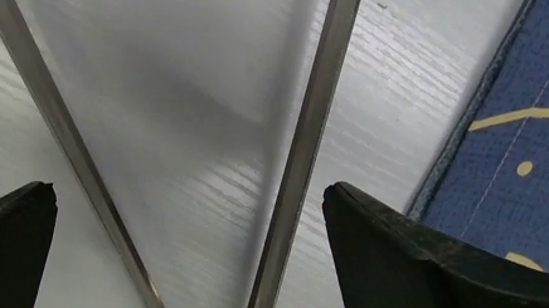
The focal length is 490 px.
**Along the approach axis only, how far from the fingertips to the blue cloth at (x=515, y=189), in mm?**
23 mm

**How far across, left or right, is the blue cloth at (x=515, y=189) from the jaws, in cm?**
Right by 12.6 cm

